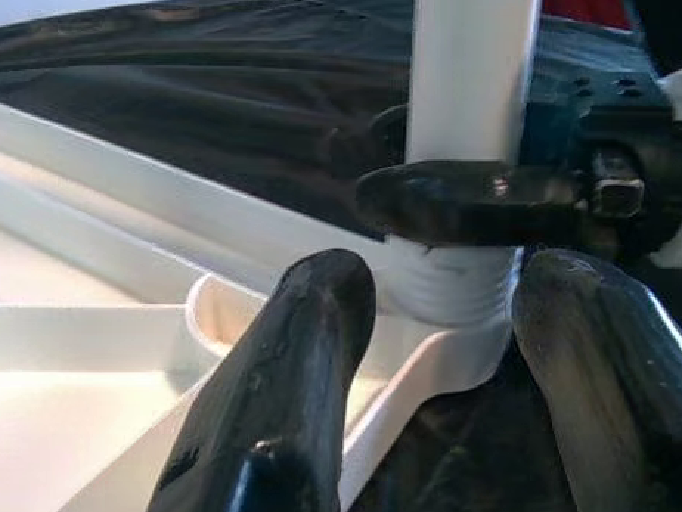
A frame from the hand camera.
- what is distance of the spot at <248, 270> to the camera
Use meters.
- I'd estimate 0.259 meters.
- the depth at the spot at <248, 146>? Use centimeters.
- Estimated at 36.4 centimeters.
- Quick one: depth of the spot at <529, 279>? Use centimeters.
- The camera is 9.4 centimeters from the spot at <529, 279>.
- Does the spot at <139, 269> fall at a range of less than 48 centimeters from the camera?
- Yes.
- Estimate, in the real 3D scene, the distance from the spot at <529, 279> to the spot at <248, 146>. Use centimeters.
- Just about 29.2 centimeters.
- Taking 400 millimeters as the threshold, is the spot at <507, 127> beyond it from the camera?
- No.
